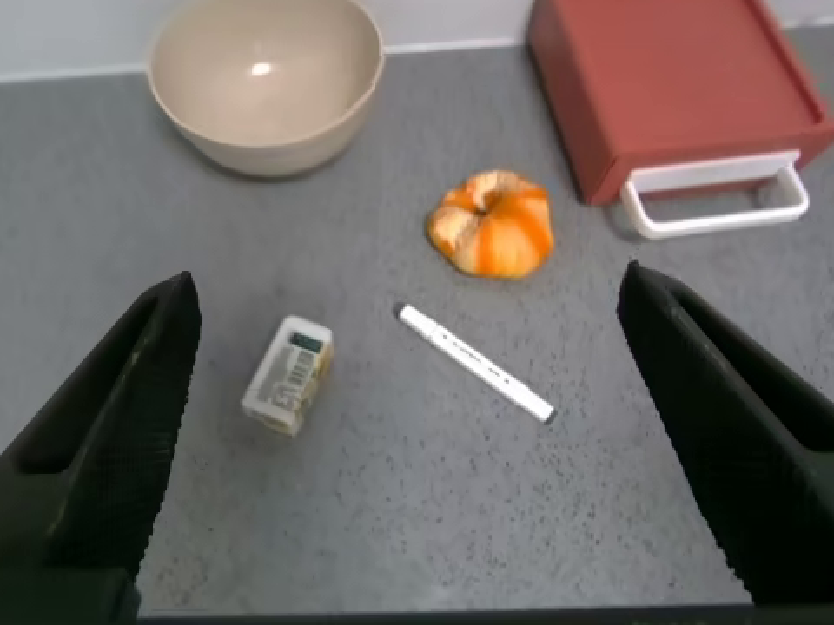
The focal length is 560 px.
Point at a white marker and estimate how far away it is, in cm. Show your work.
Pixel: (516, 391)
Endpoints: (400, 309), (551, 417)
Size in the image = sqrt((551 - 400)^2 + (417 - 309)^2) = 186 px
True size ≈ 14.5 cm
Distance from the camera = focal length * true size / size in the image = 560 * 14.5 / 186 = 43.7 cm
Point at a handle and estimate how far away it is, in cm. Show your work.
Pixel: (763, 165)
Endpoints: (625, 206), (801, 185)
Size in the image = sqrt((801 - 625)^2 + (206 - 185)^2) = 177 px
True size ≈ 15.5 cm
Distance from the camera = focal length * true size / size in the image = 560 * 15.5 / 177 = 49.0 cm
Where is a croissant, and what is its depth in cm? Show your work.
Pixel: (489, 219)
Endpoints: (428, 224), (549, 224)
Size in the image = 549 - 428 = 121 px
True size ≈ 10.0 cm
Distance from the camera = focal length * true size / size in the image = 560 * 10.0 / 121 = 46.3 cm
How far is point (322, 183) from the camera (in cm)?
53.3
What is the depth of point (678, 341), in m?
0.096
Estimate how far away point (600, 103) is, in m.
0.471
